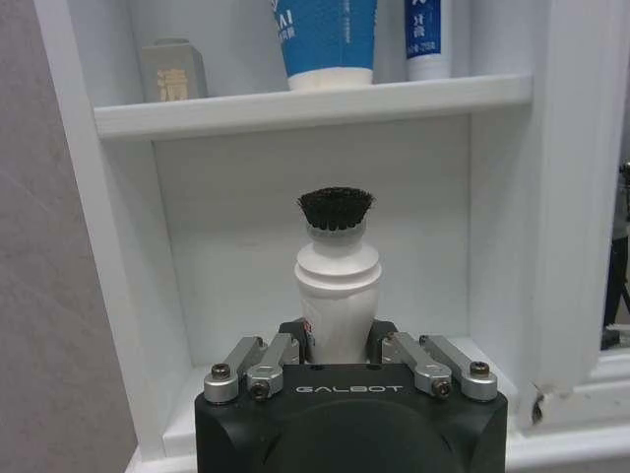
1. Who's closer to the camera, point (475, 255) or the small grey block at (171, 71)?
The small grey block at (171, 71)
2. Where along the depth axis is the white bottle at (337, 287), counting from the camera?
About 7.3 inches
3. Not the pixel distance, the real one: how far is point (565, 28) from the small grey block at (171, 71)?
About 9.3 inches
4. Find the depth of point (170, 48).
About 9.8 inches
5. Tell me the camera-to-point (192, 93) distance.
About 10.0 inches
